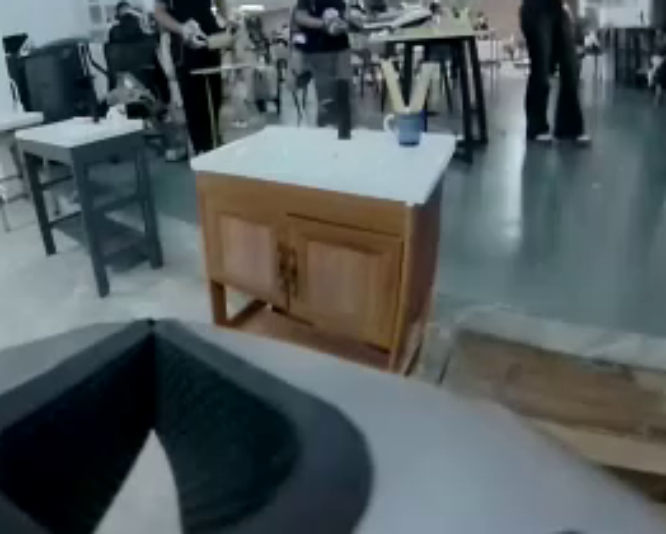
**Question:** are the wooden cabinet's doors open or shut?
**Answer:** The cabinet doors are shut.

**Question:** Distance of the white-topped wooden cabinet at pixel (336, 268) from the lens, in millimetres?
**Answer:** 942

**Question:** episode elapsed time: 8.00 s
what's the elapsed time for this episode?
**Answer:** 8.00 s

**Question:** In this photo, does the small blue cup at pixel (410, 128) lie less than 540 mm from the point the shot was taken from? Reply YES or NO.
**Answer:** NO

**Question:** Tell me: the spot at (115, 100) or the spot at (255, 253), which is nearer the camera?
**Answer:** spot at (255, 253)

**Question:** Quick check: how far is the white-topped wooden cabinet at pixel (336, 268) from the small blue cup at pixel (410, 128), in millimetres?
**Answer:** 403

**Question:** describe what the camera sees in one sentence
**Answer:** A wooden vanity-style cabinet with a white top and a mug on it stands in a busy workshop-like room, with people and tables behind it and part of the gripper in the foreground.

